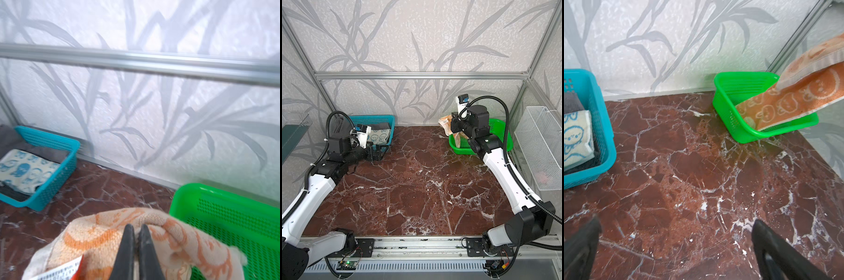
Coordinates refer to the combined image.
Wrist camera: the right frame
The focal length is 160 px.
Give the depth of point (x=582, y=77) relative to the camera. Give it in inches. 13.0
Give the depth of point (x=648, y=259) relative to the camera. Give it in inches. 11.4
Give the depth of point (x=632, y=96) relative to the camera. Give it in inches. 19.3
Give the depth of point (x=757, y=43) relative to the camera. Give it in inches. 26.5
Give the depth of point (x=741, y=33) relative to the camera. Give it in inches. 23.3
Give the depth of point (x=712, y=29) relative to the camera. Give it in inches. 20.2
